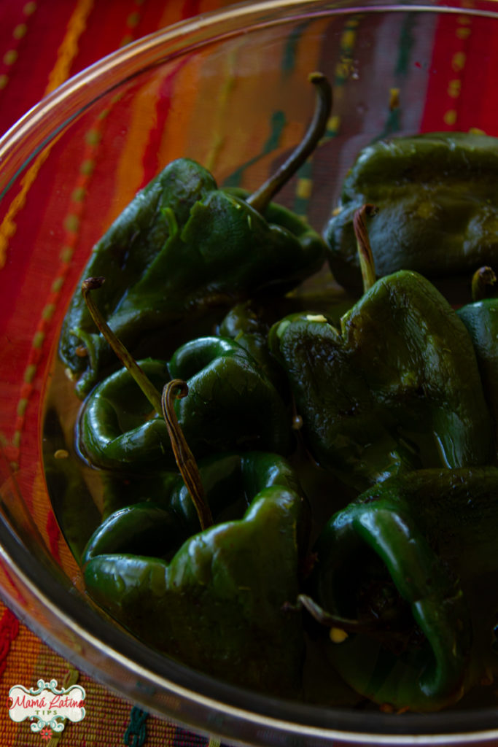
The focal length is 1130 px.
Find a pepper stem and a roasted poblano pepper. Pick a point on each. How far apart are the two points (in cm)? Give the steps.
Pepper stem: at (184, 450), depth ≈ 33.6 cm
Roasted poblano pepper: at (189, 257), depth ≈ 41.6 cm
Gap across the image ≈ 6.6 cm
Depth gap = 41.6 - 33.6 = 8.0 cm
Distance = √(gap across the image² + depth gap²) = √(6.6² + 8.0²) = 10.4 cm
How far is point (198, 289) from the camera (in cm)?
41.9
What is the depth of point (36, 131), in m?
0.434
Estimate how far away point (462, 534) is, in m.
0.337
